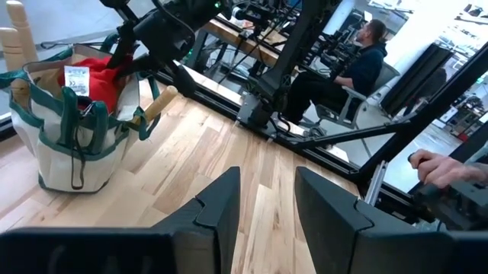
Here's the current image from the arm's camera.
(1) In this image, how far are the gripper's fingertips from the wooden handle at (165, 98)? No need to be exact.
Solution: 10 in
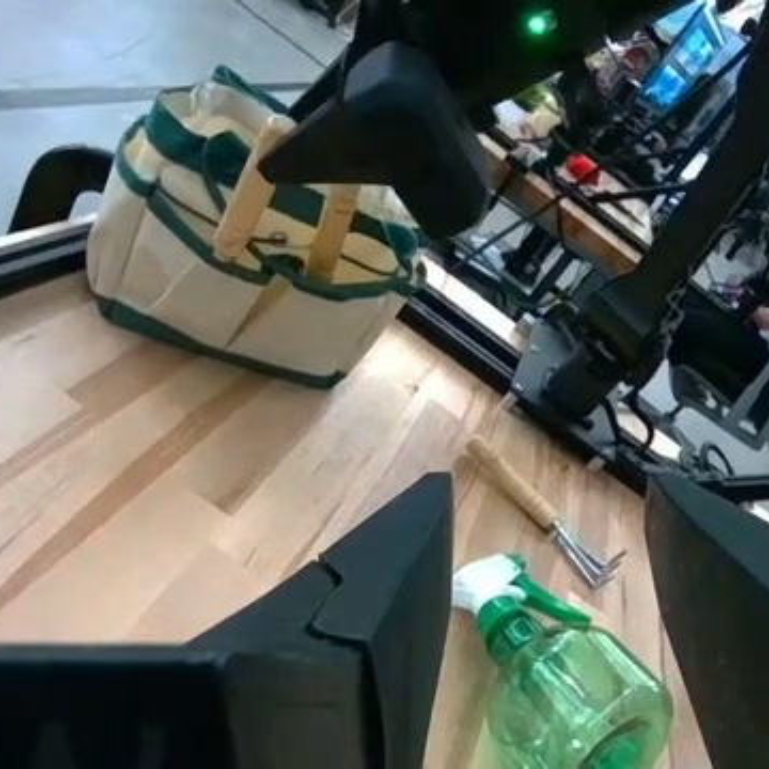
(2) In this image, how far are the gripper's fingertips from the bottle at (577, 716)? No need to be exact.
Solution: 10 in
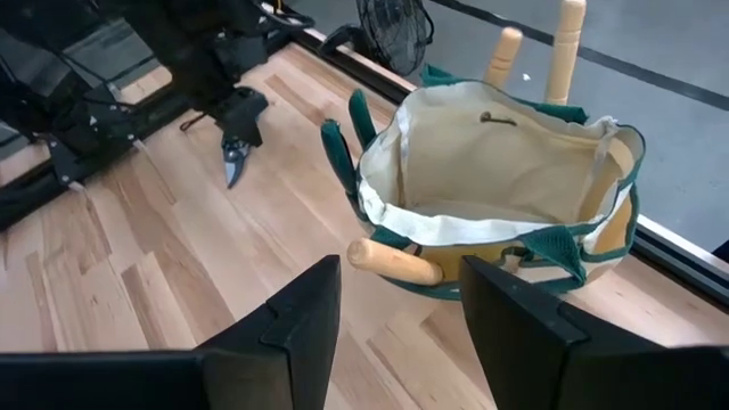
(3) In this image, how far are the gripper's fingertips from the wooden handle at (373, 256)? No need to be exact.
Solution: 3 in
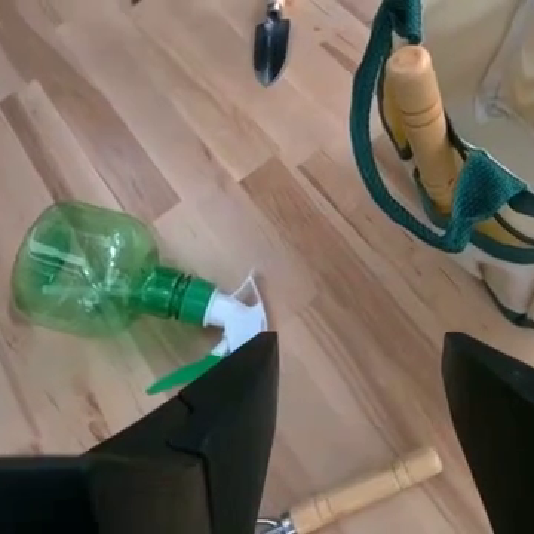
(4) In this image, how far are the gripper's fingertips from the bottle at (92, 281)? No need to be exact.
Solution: 9 in
